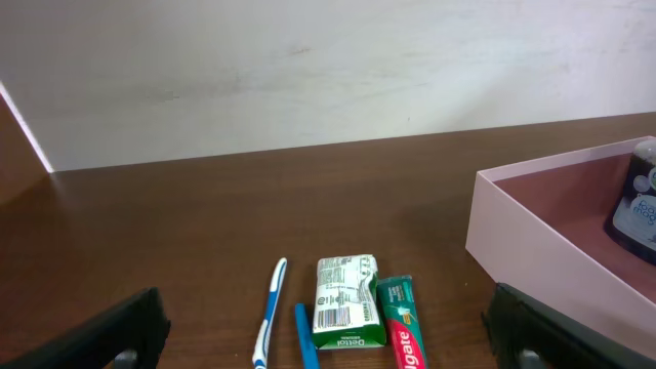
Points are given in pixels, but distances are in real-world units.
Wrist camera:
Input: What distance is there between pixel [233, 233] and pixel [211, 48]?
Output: ~31.4 cm
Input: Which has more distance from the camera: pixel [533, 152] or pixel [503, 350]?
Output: pixel [533, 152]
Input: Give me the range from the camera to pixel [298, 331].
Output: ~27.0 cm
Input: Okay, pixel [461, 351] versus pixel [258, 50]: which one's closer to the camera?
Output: pixel [461, 351]
